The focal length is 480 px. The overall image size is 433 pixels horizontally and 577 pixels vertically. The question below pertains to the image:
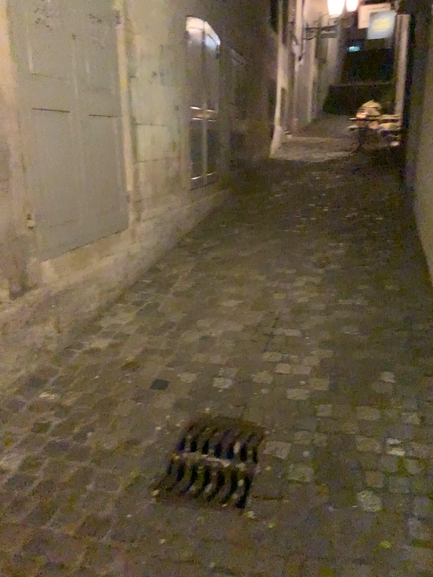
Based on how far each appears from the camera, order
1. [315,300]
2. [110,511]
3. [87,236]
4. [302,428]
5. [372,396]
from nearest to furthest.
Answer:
[110,511] < [302,428] < [372,396] < [87,236] < [315,300]

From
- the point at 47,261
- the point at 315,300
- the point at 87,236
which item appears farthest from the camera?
the point at 315,300

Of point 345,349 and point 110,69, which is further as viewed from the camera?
point 110,69

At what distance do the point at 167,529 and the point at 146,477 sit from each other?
11.1 inches

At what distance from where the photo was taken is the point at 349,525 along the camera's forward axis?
164cm

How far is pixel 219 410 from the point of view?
7.60ft

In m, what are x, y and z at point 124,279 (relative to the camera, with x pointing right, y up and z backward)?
(-0.70, 0.02, -3.67)

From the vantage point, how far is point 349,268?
3.95m

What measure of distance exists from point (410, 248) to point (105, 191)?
8.95 feet

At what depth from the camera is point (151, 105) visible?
3998 mm

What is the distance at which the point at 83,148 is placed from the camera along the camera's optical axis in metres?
2.95

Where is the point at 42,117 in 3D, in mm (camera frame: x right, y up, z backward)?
(-908, 867, -2516)

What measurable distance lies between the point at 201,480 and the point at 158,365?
855 millimetres

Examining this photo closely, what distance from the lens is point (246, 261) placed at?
421cm

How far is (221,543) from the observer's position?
1.60m

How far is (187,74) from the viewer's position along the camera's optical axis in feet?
16.3

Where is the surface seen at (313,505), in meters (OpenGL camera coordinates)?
(0.35, -0.80, -1.73)

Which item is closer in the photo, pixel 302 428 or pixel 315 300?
pixel 302 428

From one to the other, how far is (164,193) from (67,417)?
2.66m

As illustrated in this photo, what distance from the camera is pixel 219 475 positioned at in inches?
76.4

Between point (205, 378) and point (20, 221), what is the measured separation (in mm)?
1249

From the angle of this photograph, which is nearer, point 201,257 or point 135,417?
point 135,417

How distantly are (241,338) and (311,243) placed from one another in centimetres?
196
